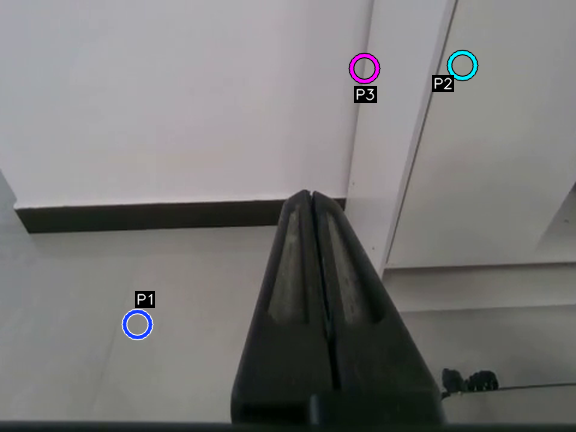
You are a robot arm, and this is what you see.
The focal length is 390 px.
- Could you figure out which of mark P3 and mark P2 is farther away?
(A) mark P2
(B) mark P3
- (B) mark P3
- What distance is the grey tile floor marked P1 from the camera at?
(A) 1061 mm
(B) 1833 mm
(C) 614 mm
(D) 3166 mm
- (C) 614 mm
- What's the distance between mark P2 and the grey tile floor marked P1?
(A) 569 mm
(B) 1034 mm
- (A) 569 mm
